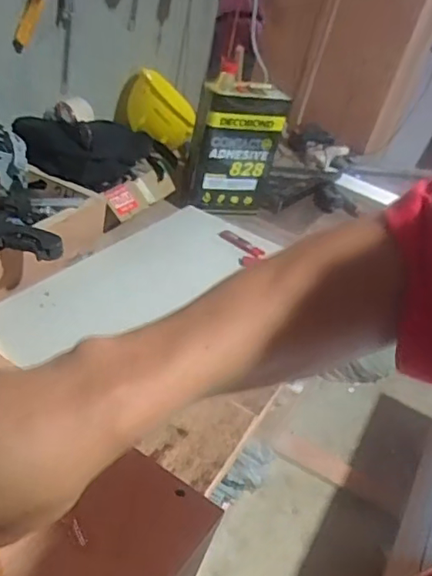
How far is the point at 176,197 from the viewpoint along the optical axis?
1.234m

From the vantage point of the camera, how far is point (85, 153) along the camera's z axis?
1026 millimetres

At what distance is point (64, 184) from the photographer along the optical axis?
39.97 inches

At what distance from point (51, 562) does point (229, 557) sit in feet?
4.027

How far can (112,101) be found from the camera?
147.5 cm

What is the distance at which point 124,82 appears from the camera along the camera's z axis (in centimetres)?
149.7

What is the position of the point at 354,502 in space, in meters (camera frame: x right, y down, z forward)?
(0.418, 0.673, 1.674)

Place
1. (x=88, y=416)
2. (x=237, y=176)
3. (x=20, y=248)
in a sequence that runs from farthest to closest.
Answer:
(x=237, y=176), (x=20, y=248), (x=88, y=416)

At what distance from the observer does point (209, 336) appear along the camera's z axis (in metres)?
0.273

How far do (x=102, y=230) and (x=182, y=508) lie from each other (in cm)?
70.5

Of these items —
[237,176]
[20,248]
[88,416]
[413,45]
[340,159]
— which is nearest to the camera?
[88,416]

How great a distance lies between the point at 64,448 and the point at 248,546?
139.1 centimetres

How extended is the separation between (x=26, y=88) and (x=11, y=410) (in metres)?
1.092

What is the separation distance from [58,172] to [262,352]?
82.6 cm

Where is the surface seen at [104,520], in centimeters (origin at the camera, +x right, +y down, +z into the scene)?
(-7.8, 16.3, 34.8)

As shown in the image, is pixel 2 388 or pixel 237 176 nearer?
pixel 2 388

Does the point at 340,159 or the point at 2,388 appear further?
the point at 340,159

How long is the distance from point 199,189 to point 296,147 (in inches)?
21.74

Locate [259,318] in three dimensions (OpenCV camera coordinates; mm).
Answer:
(21, 18, 291)

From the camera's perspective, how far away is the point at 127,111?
1.404 metres

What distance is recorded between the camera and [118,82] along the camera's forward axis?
4.833ft

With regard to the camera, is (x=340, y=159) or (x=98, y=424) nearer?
(x=98, y=424)

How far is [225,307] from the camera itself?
0.295 m
